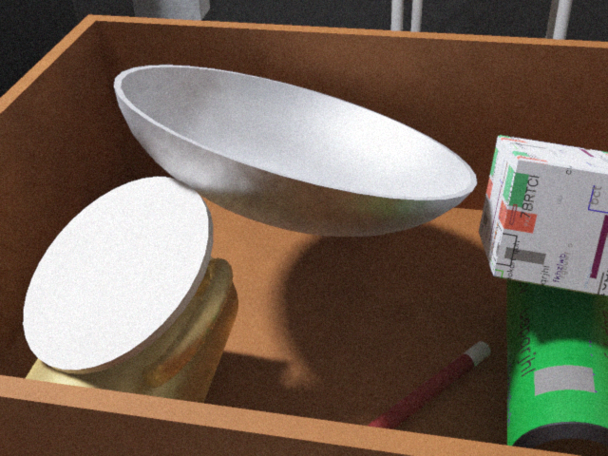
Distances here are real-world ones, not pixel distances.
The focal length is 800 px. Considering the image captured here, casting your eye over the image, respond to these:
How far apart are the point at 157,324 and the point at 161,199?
6.5 cm

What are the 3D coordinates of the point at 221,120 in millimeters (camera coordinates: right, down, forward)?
(-46, -60, 449)

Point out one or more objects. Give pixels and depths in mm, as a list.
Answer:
- coaster (119, 275): 330 mm

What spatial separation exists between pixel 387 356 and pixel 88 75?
25.1 cm

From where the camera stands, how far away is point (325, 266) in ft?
1.58

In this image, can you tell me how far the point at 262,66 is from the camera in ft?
1.62

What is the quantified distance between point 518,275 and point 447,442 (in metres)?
0.13

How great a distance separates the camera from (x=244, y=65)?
49.4 centimetres

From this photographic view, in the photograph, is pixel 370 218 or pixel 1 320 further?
pixel 1 320

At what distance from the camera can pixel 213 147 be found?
1.416 ft

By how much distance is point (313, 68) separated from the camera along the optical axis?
487 millimetres

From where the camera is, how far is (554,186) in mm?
331

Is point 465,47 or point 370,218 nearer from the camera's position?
point 370,218

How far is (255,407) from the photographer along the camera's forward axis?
39.7cm

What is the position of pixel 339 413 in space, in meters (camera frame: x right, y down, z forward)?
(0.017, 0.091, 0.392)

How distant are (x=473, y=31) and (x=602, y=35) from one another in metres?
0.38

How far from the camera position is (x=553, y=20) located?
220.5 cm

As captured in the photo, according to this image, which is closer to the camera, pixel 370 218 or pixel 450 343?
pixel 370 218
